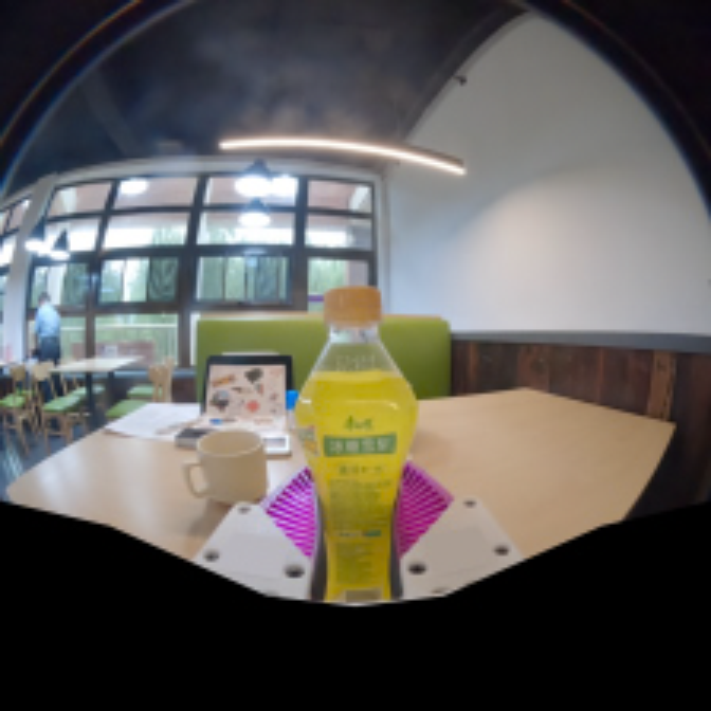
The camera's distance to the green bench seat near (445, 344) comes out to 142.7 cm.
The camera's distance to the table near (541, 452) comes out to 38.6 cm.
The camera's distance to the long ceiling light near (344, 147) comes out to 98.2 cm.
